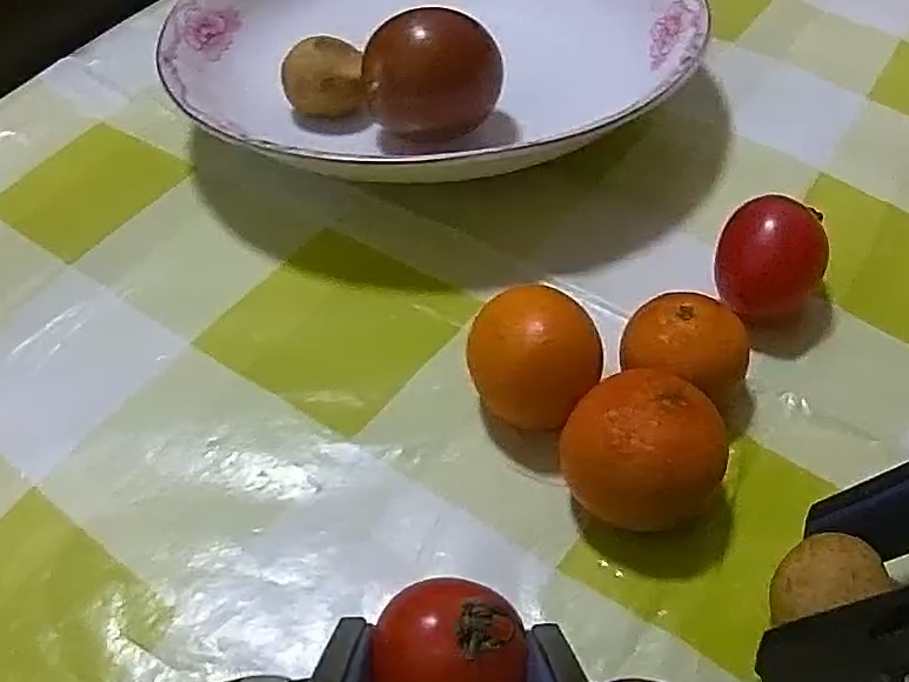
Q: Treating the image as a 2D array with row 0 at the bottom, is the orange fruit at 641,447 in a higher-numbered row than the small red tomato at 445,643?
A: yes
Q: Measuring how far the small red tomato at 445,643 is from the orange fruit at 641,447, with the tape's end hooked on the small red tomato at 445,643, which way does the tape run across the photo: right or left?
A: right
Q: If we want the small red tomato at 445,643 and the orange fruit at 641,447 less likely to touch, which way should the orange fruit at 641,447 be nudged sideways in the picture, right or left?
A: right
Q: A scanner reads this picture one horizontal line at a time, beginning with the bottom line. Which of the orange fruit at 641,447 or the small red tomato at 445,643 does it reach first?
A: the small red tomato
